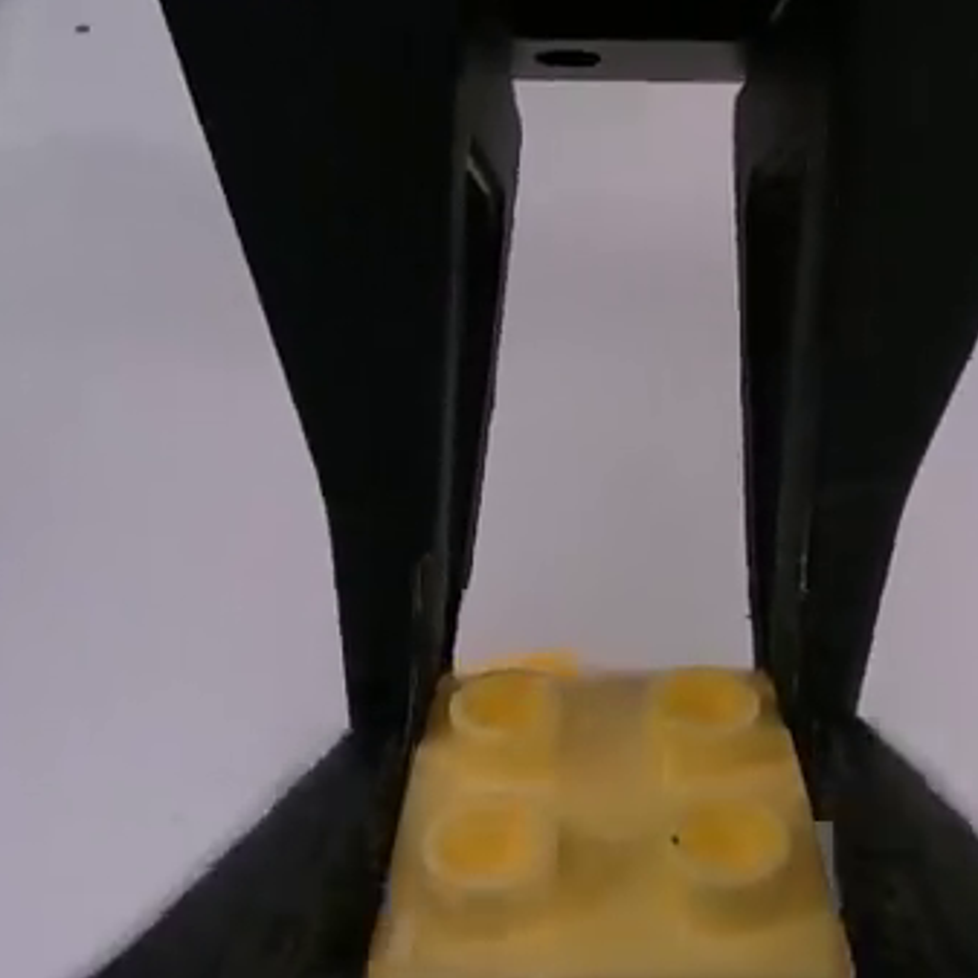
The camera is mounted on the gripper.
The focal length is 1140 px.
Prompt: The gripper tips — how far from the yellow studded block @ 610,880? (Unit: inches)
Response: The yellow studded block @ 610,880 sits 0.6 inches from the gripper's fingertips.

